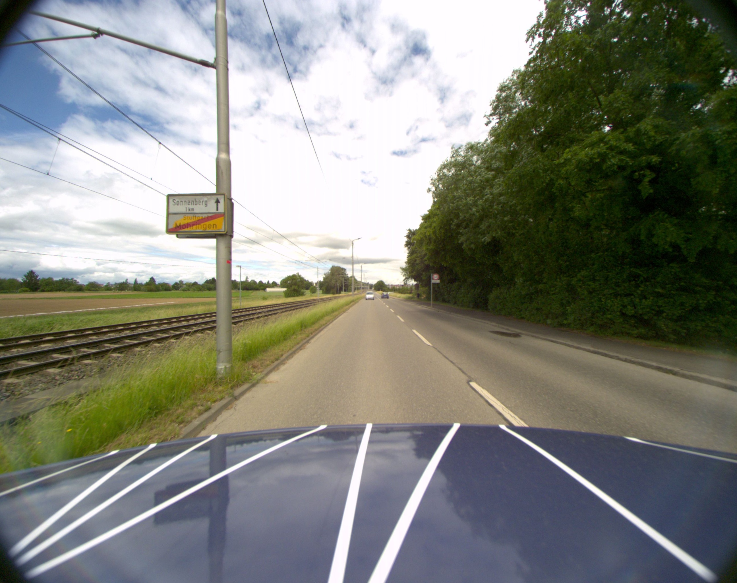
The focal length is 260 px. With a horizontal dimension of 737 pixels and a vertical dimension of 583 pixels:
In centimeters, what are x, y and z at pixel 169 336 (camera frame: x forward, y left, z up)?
(1048, 811, -171)

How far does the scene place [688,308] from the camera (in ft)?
22.9

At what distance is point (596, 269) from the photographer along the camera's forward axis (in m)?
8.95

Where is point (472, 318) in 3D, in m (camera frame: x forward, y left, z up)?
(14.70, -5.84, -1.37)

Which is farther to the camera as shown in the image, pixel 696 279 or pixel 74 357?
pixel 696 279

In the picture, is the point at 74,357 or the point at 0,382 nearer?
the point at 0,382

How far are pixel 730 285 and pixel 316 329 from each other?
12.8 metres

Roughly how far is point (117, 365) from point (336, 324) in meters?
8.16

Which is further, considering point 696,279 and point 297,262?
point 297,262

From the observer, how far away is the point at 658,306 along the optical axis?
7.30 meters

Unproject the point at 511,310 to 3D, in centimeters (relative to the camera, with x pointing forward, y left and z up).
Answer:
(1426, -782, -88)

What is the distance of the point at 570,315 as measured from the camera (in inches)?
380

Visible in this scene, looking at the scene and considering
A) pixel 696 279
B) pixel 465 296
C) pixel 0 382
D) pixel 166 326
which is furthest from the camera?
pixel 465 296

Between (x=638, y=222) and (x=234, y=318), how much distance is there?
18.6 metres

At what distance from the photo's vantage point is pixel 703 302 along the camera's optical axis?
283 inches

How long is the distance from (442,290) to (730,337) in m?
25.5

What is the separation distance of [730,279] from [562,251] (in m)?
4.21

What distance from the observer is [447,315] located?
1724 cm

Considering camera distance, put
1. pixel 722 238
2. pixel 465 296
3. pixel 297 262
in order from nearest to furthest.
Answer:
1. pixel 722 238
2. pixel 465 296
3. pixel 297 262

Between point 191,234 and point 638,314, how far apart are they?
11.4 meters

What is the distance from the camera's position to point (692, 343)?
7930mm

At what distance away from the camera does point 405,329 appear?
11.3m

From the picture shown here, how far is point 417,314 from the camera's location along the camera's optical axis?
57.9ft
